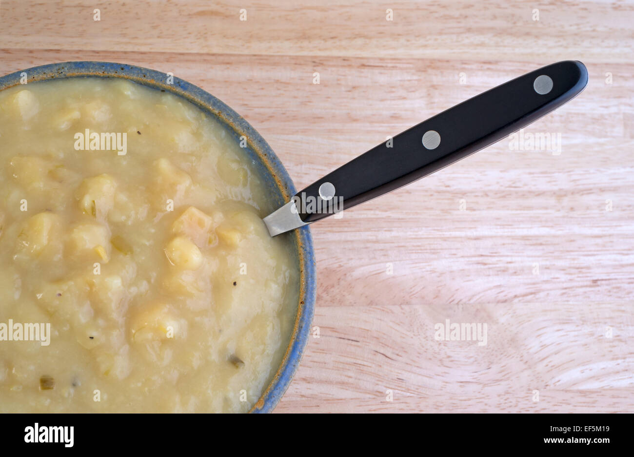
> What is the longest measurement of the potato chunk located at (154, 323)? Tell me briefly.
around 1.8 centimeters
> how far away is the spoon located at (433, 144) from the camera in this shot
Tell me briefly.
Looks like 27.3 centimeters.
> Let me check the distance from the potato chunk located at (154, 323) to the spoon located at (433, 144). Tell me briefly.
Close to 11.2 centimeters.
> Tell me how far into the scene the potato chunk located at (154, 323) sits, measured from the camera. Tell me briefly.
Somewhere near 28.2 centimeters.
